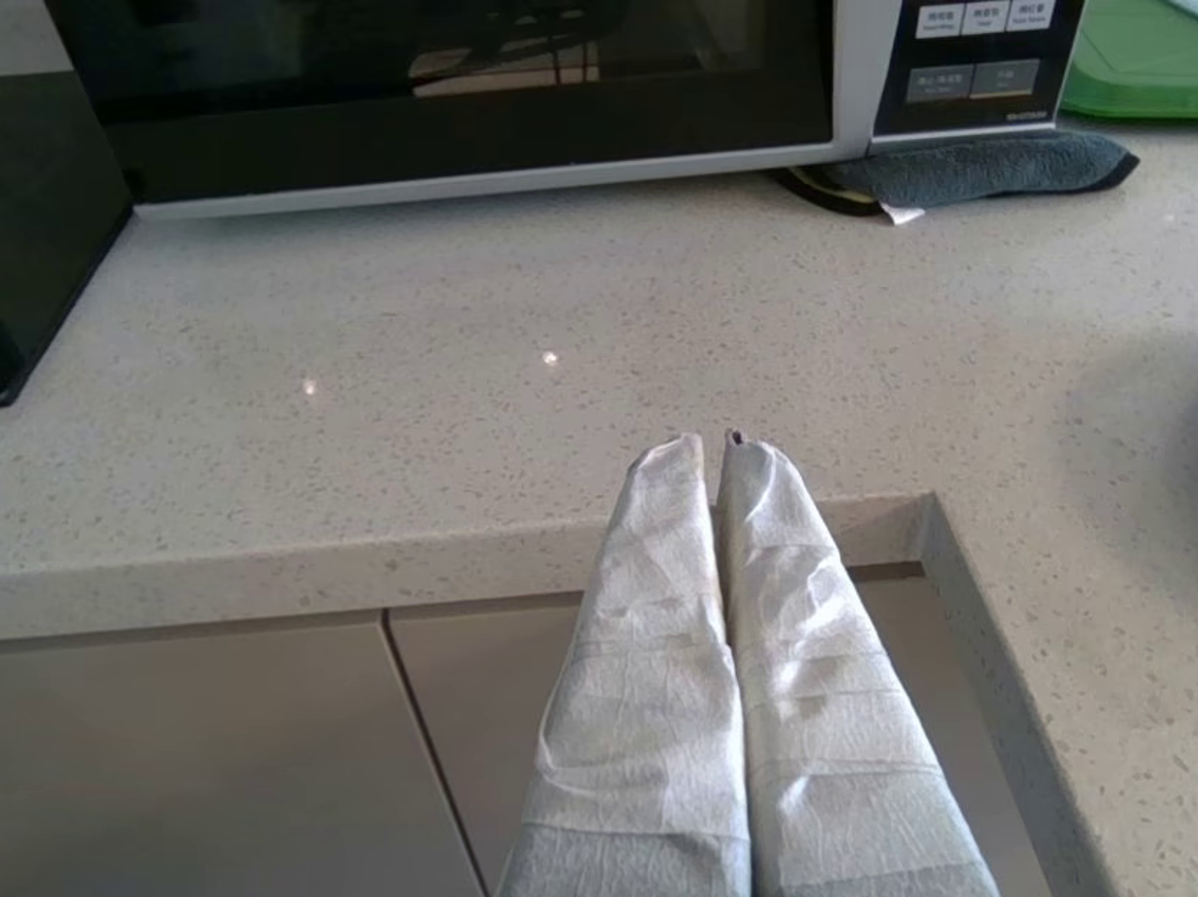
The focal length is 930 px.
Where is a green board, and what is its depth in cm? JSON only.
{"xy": [1165, 66], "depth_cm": 56.5}
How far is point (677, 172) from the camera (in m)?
0.484
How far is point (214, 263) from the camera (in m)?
0.496
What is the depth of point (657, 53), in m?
0.444
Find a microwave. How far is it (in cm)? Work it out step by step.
Location: (277, 105)
Edges: (92, 108), (1056, 108)
Span in the image = 1056 − 92 = 964 px
Actual span ≈ 48.2 cm
Distance = focal length × actual span ÷ span in the image = 930 × 48.2 ÷ 964 = 46.5 cm
